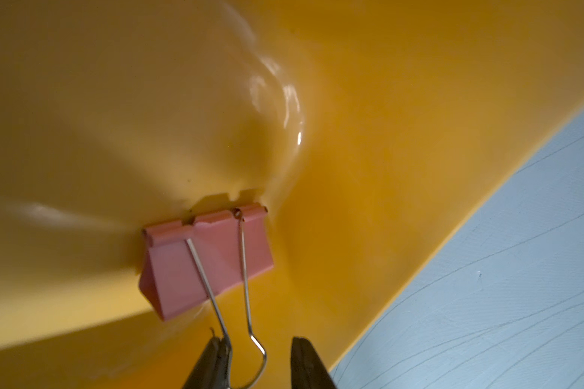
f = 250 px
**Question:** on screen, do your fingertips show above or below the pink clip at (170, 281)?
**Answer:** below

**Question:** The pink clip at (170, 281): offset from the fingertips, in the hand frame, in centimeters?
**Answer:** 3.0 left; 3.1 up; 0.1 forward

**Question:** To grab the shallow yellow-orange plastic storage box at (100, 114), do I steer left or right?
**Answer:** left

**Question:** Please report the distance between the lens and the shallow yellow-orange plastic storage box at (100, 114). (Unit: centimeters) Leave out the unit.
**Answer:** 5.3

